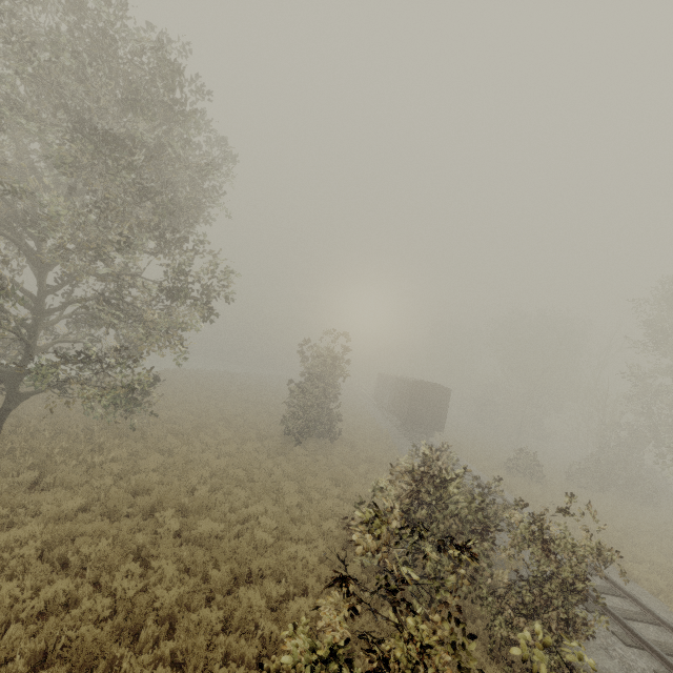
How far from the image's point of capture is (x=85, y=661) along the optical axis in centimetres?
532

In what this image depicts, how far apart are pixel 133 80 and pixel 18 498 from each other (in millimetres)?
11901

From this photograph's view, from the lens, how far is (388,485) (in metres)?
9.51

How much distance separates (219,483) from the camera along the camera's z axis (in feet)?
39.8

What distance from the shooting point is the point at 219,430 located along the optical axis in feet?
62.8

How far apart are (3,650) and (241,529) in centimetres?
555

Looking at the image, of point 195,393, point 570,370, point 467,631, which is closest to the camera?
point 467,631

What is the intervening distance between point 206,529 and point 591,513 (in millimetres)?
9014

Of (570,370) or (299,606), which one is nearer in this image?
(299,606)

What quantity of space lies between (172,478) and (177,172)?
11.5 m

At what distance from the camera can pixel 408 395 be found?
28500mm

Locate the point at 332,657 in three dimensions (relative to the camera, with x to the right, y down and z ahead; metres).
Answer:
(-0.03, 2.46, 2.57)

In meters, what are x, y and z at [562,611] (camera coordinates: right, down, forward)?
(4.29, 5.23, 6.40)

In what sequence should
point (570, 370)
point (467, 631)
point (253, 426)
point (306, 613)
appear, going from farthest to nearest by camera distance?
1. point (570, 370)
2. point (253, 426)
3. point (467, 631)
4. point (306, 613)

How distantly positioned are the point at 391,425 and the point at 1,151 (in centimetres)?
3163

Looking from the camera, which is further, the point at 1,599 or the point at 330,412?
the point at 330,412

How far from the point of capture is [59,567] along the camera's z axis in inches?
285

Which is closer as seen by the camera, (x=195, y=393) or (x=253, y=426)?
(x=253, y=426)

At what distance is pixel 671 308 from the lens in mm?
21422

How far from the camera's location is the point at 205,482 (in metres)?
13.0

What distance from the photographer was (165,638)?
246 inches

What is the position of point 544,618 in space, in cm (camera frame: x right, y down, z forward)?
(396, 539, 642)
